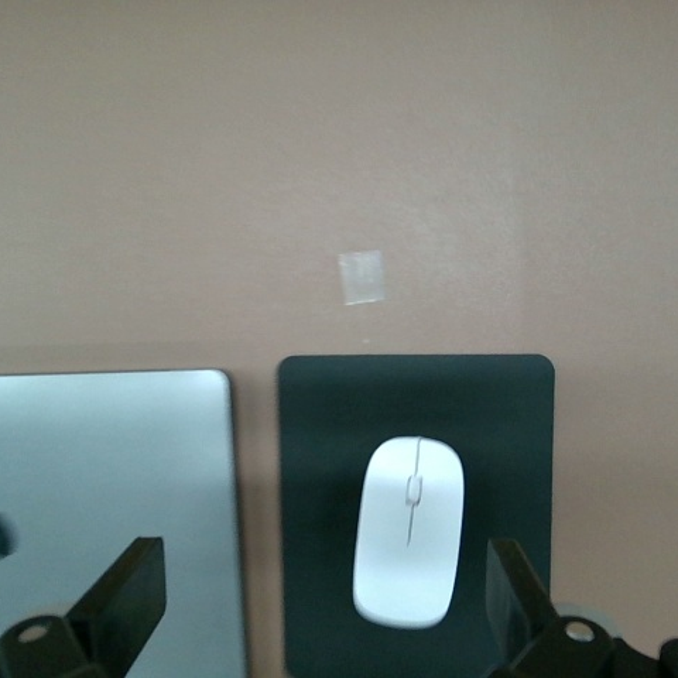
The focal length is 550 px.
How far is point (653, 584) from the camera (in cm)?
31.7
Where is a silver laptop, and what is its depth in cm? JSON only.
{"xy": [38, 473], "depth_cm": 33.0}
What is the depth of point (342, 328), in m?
0.322
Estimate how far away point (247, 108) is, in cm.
31.6
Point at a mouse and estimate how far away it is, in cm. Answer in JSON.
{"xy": [411, 495], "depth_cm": 31.6}
